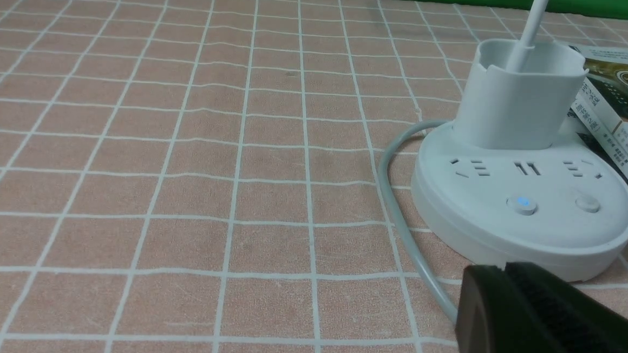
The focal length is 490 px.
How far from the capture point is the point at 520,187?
0.301m

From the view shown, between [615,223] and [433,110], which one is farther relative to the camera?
[433,110]

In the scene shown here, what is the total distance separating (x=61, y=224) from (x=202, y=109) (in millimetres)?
148

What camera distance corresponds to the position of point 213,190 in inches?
12.83

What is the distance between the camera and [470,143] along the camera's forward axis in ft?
1.091

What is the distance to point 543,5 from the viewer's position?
0.305 metres

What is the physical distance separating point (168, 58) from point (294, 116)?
0.486 feet

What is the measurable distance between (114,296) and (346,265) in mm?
127

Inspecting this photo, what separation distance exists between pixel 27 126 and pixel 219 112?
0.140 meters

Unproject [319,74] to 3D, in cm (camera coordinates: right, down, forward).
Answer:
(0.5, -9.6, 46.0)

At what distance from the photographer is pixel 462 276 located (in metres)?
0.285

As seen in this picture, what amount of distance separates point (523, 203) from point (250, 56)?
29.8 cm

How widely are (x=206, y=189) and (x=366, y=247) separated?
11.3 cm

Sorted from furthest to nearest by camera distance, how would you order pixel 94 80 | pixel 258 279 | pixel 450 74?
pixel 450 74
pixel 94 80
pixel 258 279

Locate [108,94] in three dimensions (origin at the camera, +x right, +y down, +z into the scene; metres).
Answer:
(-0.170, -0.068, 0.407)

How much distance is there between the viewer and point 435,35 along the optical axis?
548mm

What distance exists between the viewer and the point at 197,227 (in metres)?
0.299

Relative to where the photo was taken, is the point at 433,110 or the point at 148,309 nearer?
the point at 148,309

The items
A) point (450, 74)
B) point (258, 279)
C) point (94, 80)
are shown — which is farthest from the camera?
point (450, 74)

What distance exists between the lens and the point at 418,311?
262 mm

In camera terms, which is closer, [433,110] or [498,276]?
[498,276]

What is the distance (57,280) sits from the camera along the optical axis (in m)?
0.263

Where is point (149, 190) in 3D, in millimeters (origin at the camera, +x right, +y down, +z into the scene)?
(-108, 9, 322)
